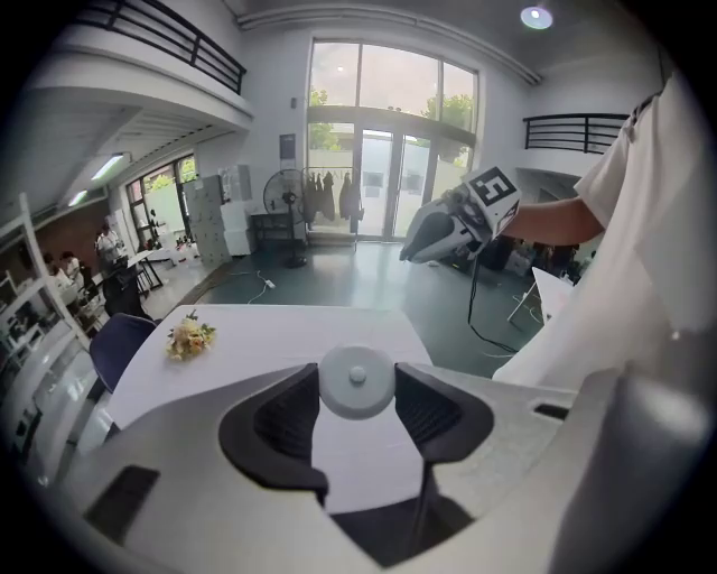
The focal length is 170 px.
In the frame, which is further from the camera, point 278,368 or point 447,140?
point 447,140

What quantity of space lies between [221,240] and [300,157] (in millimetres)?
2386

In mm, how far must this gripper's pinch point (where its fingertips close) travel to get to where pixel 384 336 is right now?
537

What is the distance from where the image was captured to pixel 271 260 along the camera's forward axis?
9.726 ft

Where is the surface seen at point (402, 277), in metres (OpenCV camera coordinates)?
(0.743, -0.078, 2.659)

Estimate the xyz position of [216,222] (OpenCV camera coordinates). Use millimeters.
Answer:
(-2888, -1236, 2785)

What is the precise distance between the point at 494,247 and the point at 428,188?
1.981 m

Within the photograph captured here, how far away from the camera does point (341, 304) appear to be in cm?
202.4

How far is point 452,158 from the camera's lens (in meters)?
3.093

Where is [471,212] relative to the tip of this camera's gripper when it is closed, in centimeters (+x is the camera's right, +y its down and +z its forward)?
(16.5, -15.9, 10.6)

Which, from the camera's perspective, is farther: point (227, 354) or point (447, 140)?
point (447, 140)

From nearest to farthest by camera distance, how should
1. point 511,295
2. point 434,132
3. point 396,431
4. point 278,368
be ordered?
point 396,431, point 278,368, point 511,295, point 434,132

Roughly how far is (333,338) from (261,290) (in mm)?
1938

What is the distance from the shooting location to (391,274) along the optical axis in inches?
107.84

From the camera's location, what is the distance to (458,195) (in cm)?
22.3

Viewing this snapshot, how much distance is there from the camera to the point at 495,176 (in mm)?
180

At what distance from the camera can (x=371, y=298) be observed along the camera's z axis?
2153 millimetres

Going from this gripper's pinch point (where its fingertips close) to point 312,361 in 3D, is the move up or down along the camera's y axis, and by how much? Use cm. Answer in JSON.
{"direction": "down", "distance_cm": 20.4}

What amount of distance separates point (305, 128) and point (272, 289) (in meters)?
3.079

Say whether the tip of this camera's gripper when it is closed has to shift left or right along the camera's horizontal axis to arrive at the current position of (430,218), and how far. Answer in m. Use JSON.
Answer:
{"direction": "right", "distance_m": 0.115}

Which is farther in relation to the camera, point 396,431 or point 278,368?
point 278,368

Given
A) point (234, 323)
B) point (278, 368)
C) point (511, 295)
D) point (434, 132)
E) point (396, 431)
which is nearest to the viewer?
point (396, 431)

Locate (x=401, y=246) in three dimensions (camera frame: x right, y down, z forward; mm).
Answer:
(1092, -882, 3967)

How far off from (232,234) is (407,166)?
156.88 inches

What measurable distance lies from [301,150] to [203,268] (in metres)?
3.293

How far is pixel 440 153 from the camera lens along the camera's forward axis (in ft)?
9.981

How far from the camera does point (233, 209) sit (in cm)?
268.8
